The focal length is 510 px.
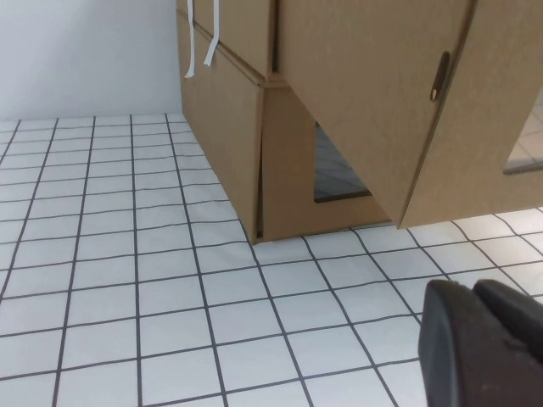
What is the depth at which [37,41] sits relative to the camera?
2.145ft

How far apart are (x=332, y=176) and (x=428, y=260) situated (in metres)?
0.107

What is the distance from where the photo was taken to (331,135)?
1.017 feet

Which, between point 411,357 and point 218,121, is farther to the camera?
point 218,121

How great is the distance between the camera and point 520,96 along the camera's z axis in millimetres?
219

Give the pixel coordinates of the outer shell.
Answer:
(230, 127)

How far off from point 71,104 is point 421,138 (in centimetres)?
59.2

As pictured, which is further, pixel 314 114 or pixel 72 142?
pixel 72 142

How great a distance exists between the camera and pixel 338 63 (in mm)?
287

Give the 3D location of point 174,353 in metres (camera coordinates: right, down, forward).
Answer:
(-0.059, 0.092, 0.333)

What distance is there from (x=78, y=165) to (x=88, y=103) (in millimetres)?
164

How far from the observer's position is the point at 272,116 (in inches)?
15.53

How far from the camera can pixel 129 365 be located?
0.323m

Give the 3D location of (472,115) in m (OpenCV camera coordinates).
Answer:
(0.086, -0.040, 0.217)

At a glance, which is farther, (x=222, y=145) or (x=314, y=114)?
(x=222, y=145)

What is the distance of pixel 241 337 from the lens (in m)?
0.348

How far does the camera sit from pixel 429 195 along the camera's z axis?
0.241 m

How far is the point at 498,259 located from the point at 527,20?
0.928 ft
